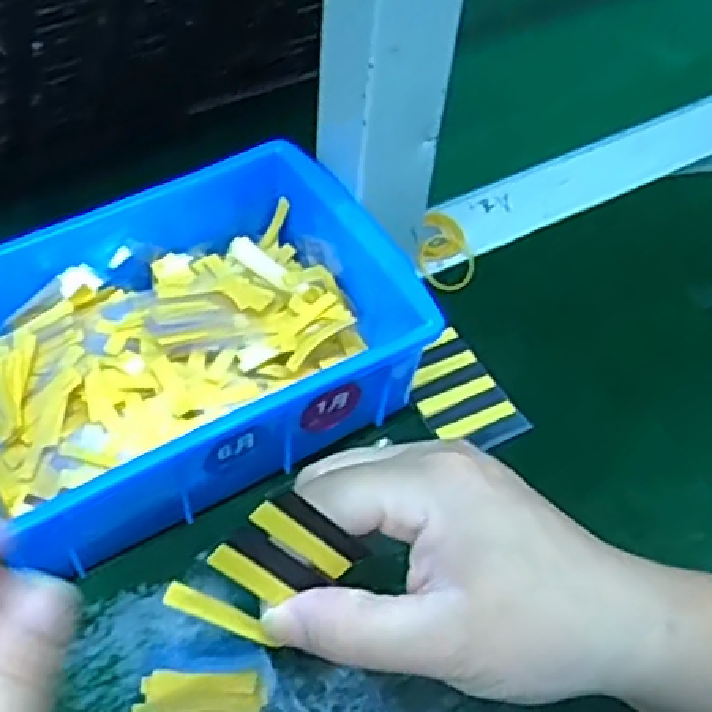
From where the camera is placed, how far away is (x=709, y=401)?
1.386ft

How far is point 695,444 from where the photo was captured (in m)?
0.407

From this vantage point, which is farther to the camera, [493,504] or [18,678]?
[493,504]

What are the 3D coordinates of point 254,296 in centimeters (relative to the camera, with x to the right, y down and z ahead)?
(-4.6, -2.7, 40.2)

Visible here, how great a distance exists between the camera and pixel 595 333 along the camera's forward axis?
0.439m

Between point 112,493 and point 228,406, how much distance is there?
0.064m

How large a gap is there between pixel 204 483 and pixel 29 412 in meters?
0.081

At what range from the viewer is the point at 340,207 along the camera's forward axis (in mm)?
393

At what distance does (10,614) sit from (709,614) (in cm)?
19.0

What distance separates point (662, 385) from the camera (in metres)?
0.421

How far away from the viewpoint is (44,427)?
357mm

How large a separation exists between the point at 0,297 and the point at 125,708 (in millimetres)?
192

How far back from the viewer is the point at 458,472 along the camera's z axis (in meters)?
0.242

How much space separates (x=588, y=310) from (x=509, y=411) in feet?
0.246

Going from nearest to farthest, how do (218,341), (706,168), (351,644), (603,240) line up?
(351,644), (218,341), (603,240), (706,168)

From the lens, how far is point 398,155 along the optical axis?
0.386m

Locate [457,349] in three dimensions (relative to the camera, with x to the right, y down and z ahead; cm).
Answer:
(5.0, -0.3, 43.9)

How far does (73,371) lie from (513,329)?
0.211 m

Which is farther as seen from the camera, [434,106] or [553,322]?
[553,322]

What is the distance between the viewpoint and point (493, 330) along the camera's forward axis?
0.436 m

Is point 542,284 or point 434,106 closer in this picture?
point 434,106

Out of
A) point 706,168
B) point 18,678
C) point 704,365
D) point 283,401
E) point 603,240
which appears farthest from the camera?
point 706,168

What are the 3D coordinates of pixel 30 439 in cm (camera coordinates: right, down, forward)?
(-13.3, 3.4, 35.4)
